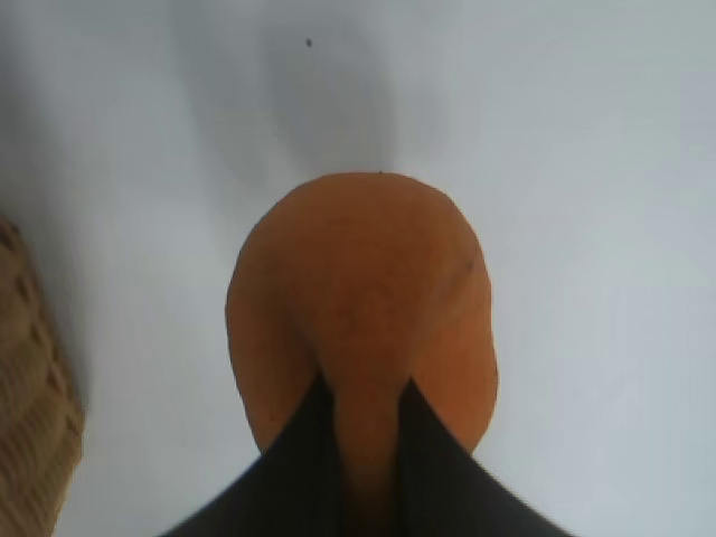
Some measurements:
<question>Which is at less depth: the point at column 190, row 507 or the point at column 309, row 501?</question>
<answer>The point at column 309, row 501</answer>
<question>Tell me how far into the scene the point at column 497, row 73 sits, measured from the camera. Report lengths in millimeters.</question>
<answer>194 millimeters</answer>
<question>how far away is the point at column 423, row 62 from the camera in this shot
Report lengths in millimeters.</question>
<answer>195 millimeters</answer>
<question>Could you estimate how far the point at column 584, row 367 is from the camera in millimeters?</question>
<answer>227 millimeters</answer>
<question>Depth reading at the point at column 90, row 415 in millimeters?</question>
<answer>258 millimeters</answer>
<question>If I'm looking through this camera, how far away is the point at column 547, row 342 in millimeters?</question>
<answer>225 millimeters</answer>
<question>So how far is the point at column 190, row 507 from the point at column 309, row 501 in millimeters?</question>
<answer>231 millimeters</answer>
